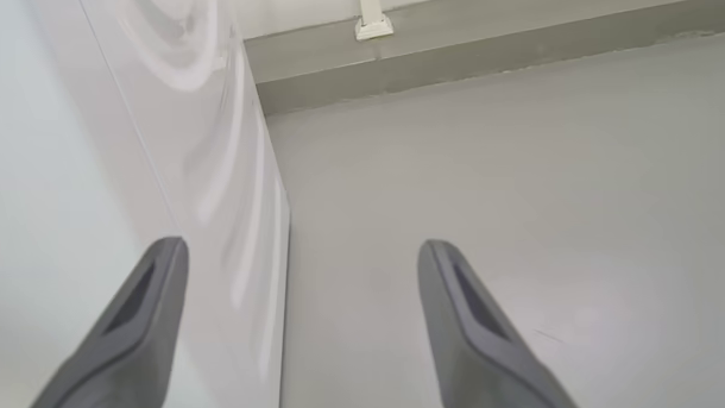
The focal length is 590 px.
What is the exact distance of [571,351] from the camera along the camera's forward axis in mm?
618

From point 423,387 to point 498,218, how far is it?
281mm

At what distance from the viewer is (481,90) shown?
108.8 cm

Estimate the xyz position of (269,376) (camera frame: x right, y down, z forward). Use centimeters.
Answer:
(-9.2, 16.8, 56.1)

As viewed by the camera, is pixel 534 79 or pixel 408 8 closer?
pixel 534 79

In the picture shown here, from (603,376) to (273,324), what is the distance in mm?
330

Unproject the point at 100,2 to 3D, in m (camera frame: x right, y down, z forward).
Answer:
(-0.147, -0.113, 0.311)

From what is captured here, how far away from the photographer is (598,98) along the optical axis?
39.29 inches

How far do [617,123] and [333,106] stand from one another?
1.624 ft

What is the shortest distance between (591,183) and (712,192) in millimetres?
137

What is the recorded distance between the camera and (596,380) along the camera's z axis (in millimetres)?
590

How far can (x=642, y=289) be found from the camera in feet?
2.192

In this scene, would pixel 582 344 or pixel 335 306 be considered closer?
pixel 582 344

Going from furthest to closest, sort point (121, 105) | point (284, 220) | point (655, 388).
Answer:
point (284, 220)
point (655, 388)
point (121, 105)

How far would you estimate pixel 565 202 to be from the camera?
0.806m

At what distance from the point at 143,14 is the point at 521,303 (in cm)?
50.1

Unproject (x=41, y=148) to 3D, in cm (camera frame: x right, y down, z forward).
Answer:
(-16.5, -2.9, 28.0)

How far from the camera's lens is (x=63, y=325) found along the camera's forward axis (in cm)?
35.6

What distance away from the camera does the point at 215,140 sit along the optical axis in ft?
1.680

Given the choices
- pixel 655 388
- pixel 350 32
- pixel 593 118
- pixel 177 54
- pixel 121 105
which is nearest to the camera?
pixel 121 105

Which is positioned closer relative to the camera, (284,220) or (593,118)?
(284,220)

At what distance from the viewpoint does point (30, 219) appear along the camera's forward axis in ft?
1.002

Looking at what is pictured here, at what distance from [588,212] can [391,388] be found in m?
0.357
